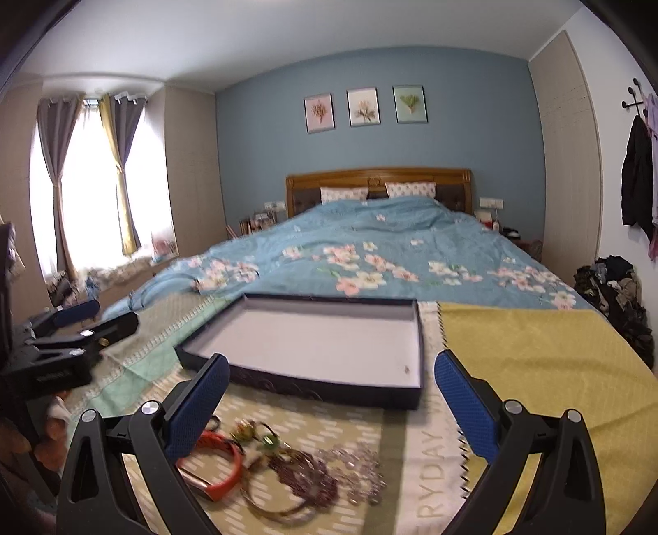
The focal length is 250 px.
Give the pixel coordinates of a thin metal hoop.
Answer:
[272, 508]

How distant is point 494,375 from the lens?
0.227 m

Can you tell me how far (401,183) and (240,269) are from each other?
1672 millimetres

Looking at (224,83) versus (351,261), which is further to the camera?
(224,83)

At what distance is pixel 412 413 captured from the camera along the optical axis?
0.207 m

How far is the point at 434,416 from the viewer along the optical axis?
0.198 metres

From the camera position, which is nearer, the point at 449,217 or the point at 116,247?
the point at 449,217

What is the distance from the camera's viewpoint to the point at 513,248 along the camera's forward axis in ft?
3.155

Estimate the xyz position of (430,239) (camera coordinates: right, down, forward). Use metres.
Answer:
(0.503, -0.231, 1.188)

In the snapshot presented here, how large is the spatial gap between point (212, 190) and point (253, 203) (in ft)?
1.803

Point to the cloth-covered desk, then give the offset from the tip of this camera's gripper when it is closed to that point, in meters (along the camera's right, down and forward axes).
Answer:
(350,428), offset (0.017, 0.092, 0.071)

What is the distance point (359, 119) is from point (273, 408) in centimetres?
251.5

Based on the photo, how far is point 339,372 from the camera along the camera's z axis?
0.274 m

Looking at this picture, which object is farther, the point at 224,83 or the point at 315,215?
the point at 224,83

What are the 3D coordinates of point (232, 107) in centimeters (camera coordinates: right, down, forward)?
(-116.4, -212.5, 231.2)

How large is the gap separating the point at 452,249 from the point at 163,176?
2.579 m

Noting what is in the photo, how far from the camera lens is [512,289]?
23.67 inches

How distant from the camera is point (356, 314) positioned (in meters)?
0.387

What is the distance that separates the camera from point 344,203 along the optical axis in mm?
2049
